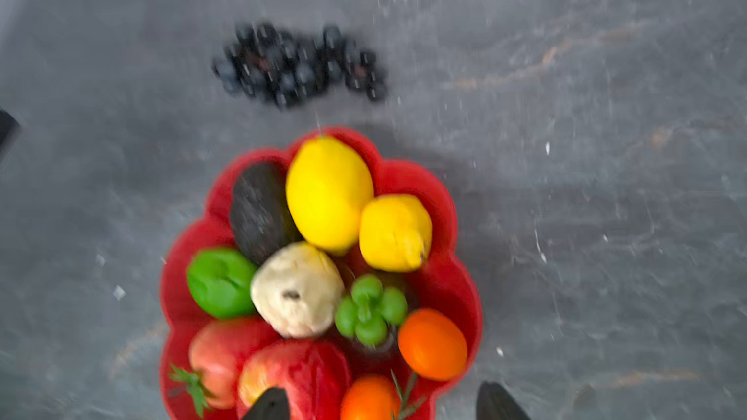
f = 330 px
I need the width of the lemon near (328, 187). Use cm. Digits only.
6.2
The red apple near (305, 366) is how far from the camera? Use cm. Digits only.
21.1
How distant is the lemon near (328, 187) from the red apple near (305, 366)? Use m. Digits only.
0.114
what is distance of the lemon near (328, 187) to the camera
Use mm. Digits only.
239
